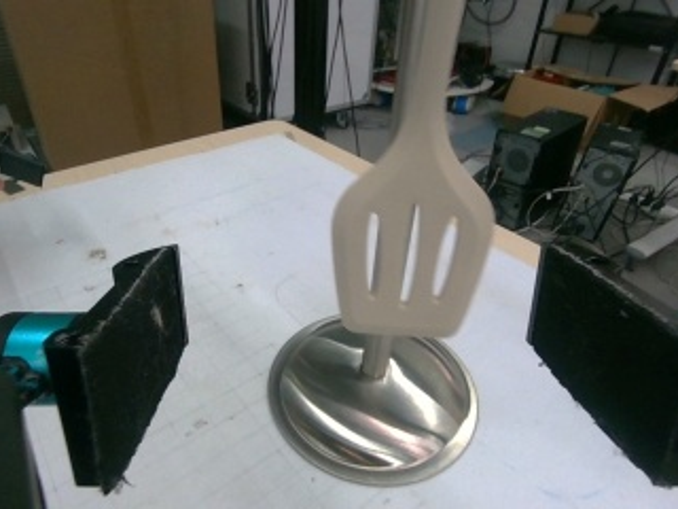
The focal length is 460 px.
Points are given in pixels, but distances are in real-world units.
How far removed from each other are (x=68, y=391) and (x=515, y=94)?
2809 millimetres

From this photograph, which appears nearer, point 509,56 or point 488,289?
point 488,289

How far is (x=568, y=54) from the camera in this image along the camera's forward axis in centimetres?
293.7

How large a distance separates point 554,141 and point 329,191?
1.299 meters

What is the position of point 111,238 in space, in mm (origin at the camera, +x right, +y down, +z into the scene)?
(-241, -17, 472)

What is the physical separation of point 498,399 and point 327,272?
186 millimetres

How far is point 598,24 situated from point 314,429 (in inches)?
116.59

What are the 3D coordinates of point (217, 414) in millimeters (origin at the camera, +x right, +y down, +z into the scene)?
(-83, 108, 306)

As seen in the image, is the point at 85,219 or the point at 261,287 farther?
the point at 85,219

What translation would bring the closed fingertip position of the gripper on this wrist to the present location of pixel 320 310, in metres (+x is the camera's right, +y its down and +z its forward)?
(-0.017, 0.042, 0.283)

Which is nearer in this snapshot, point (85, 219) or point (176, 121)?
point (85, 219)

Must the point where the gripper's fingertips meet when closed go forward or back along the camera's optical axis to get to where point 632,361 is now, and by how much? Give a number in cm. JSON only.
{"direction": "back", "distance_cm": 3.7}

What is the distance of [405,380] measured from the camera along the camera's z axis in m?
0.327

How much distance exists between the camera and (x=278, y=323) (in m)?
0.380

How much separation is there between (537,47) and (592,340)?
3.482 meters

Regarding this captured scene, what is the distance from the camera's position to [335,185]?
1.951 ft

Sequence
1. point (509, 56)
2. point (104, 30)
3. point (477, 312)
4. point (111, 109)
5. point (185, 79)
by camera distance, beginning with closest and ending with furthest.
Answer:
point (477, 312) → point (104, 30) → point (111, 109) → point (185, 79) → point (509, 56)

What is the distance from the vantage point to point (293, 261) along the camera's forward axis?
452 millimetres

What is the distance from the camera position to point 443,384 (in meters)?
0.328

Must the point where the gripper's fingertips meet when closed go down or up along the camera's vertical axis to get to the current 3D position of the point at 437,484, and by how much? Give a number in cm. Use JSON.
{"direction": "down", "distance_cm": 13.0}

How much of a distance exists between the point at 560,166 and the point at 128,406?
188.8cm

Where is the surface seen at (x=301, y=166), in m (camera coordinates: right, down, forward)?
(-0.052, -0.122, 0.636)

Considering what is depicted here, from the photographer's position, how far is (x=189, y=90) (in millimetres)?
1899

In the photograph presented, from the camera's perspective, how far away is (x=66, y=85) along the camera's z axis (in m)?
1.635

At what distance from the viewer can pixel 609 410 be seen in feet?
0.267

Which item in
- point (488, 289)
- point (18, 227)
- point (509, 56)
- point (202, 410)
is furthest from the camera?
point (509, 56)

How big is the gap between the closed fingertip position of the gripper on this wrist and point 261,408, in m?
0.230
